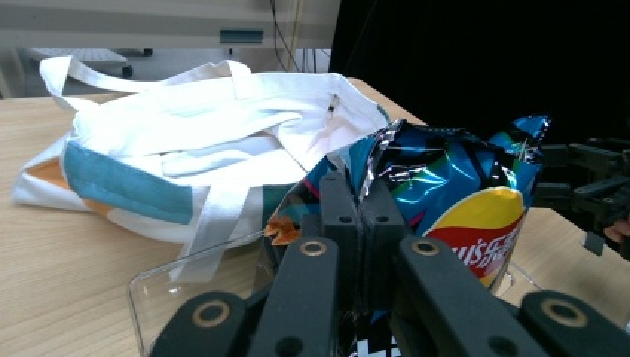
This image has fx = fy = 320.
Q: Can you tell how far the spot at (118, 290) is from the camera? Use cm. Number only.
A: 25.5
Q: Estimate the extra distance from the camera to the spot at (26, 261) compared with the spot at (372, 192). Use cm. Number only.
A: 15.7
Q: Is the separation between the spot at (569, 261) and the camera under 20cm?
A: Nope
